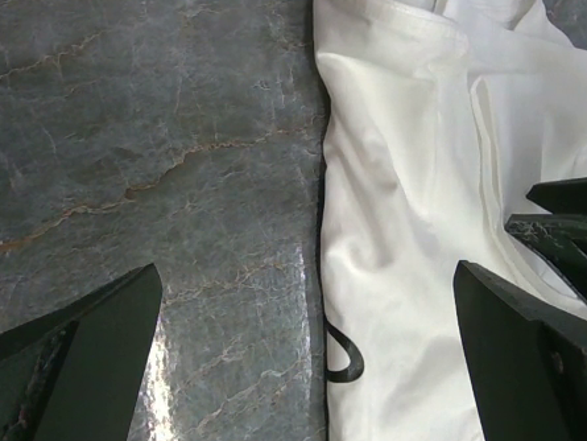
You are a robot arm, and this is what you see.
- How far back from the lens is the point at (294, 272)?
- 26.2 cm
- The point at (453, 378) and the point at (122, 242): which is further from the camera?
- the point at (453, 378)
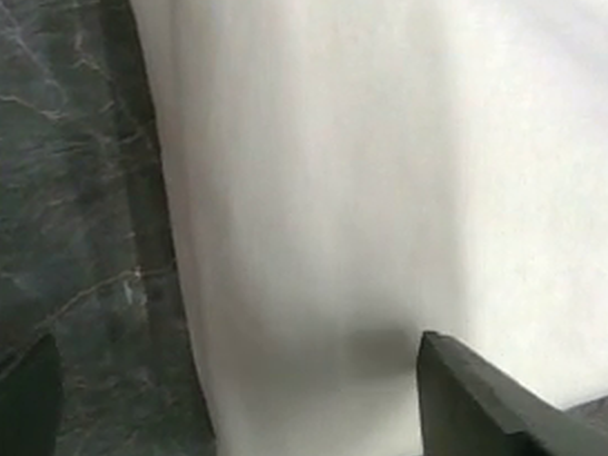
- How far back from the lens is the point at (359, 314)?
- 15.0 cm
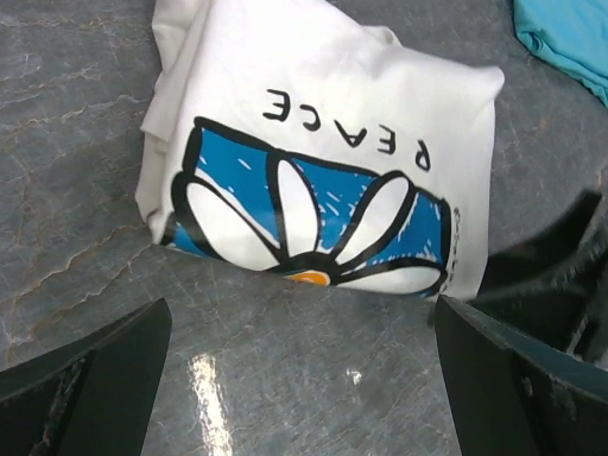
- How far back from the lens is the point at (371, 306)?
- 35.4 cm
